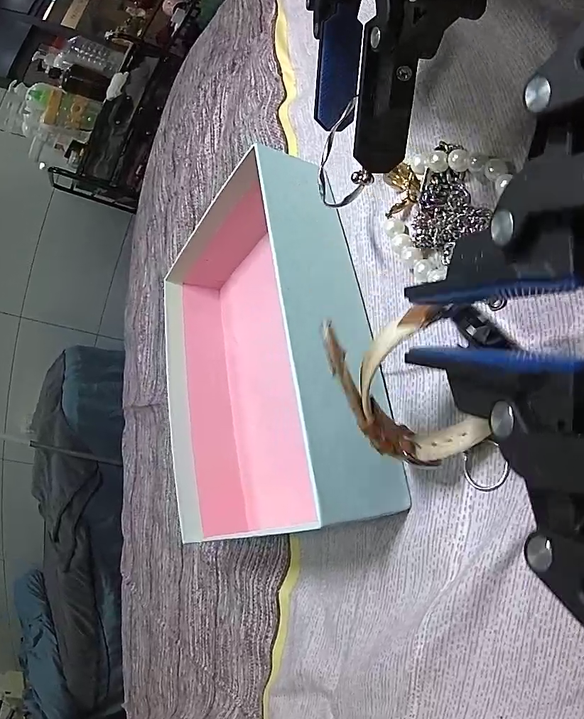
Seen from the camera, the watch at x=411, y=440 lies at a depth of 5.9 in.
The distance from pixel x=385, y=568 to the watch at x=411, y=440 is 2.7 in.
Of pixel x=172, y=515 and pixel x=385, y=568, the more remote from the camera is pixel x=172, y=515.
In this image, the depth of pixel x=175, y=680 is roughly 13.5 in.
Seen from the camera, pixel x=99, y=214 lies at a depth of 52.2 in.
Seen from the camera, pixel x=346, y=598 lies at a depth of 7.6 in.
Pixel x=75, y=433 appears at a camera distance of 36.1 in.
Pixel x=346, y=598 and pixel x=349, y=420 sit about 3.8 in from each other.
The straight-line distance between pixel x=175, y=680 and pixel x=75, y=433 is 27.8 in.
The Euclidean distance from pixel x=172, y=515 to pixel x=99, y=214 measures 49.4 in.
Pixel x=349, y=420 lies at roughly 6.8 in from the camera.
